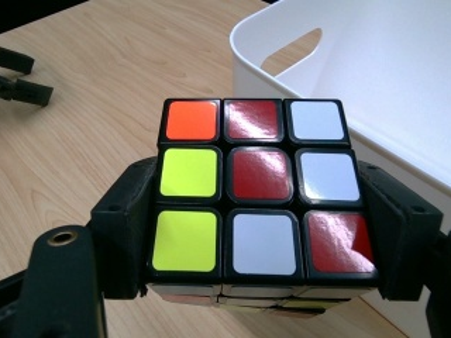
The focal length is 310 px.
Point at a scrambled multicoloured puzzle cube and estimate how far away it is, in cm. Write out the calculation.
Pixel: (261, 248)
Endpoints: (155, 204), (362, 208)
Apparent span = √((362 − 155)² + (208 − 204)²) = 207 px
Real span ≈ 5.7 cm
Depth = focal length × real span ÷ apparent span = 310 × 5.7 ÷ 207 = 8.5 cm
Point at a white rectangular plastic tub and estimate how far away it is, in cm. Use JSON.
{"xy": [419, 61], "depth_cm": 26.0}
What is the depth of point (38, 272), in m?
0.056
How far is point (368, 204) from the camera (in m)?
0.084
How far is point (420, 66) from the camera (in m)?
0.262
